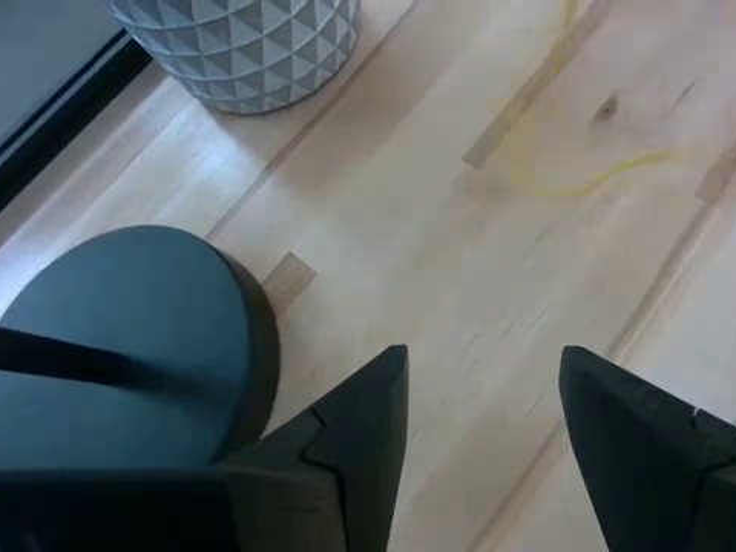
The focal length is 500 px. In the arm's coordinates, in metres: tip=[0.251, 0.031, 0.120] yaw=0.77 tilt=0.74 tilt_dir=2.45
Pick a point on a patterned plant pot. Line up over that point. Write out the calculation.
Patterned plant pot: pixel (250, 52)
Where the gripper would land: (491, 424)
Gap right in the image ≈ -0.117 m
Gap up in the image ≈ 0.183 m
Image right, in the arm's axes = (cos(yaw), sin(yaw)) = (cos(0.77), sin(0.77)) = (0.718, 0.696)
Image up, in the arm's axes = (-sin(yaw), cos(yaw)) = (-0.696, 0.718)
Move = gap right · image right + gap up · image up = -0.117 · (0.718, 0.696) + 0.183 · (-0.696, 0.718) = (-0.211, 0.050) m
Goal = tip + move = (0.251, 0.031) + (-0.211, 0.050) = (0.040, 0.081) m
Length of the move = √((-0.211)² + 0.050²) = 0.217 m
Lined up to begin with (within 0.02 m)? 0.217 ≥ 0.02, so no
